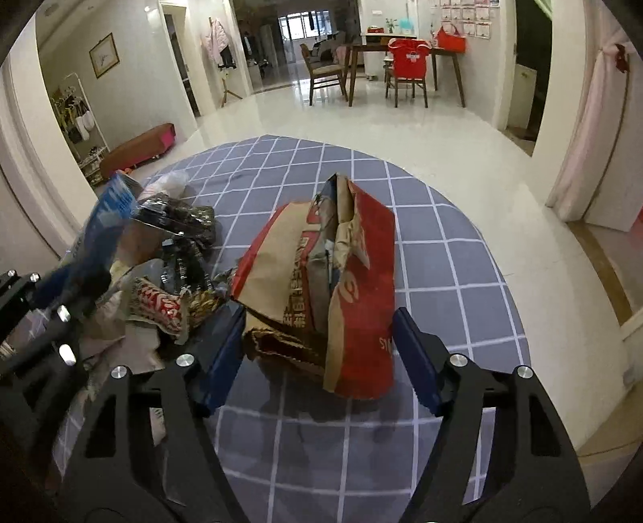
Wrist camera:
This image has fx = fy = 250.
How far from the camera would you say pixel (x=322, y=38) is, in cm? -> 365.2cm
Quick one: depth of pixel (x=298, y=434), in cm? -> 9.1cm
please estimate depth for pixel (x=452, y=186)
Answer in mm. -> 1262mm
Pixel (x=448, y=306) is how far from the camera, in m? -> 0.124m
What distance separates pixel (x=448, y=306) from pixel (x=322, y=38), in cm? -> 551.7cm
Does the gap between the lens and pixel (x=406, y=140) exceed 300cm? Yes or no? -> No
